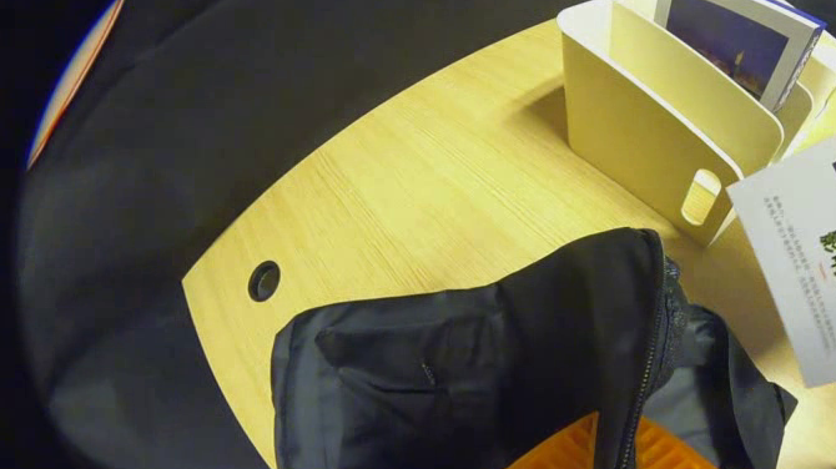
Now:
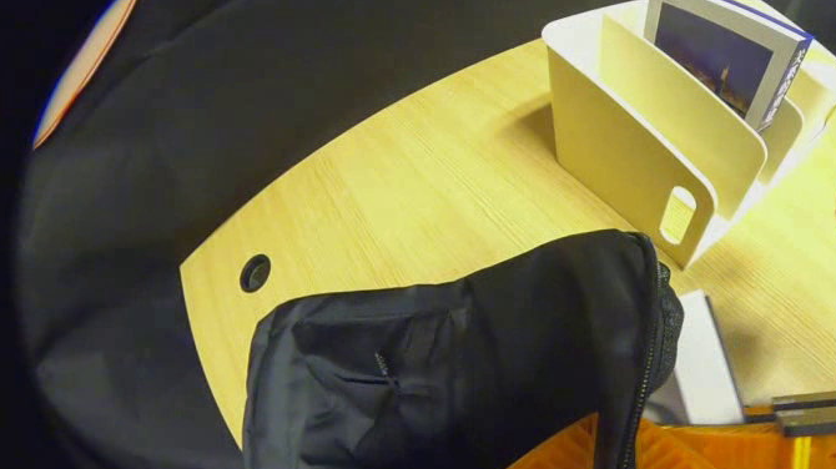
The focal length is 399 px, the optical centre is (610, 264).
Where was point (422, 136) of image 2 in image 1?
[427, 129]
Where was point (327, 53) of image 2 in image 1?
[324, 48]
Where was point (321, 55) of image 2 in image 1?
[317, 51]
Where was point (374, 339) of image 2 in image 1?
[411, 347]
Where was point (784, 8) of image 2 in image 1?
out of view
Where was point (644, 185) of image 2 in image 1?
[664, 168]
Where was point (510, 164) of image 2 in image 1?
[522, 152]
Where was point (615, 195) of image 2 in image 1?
[633, 179]
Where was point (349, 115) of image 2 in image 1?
[348, 111]
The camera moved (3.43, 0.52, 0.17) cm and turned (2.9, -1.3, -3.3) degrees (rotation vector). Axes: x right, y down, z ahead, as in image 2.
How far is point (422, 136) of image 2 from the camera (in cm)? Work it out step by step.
In image 1: (427, 129)
Lens distortion: too large to triangulate
Estimated depth ~ 45.4 cm
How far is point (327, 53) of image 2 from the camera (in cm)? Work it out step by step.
In image 1: (324, 48)
Lens distortion: too large to triangulate
Estimated depth ~ 31.8 cm
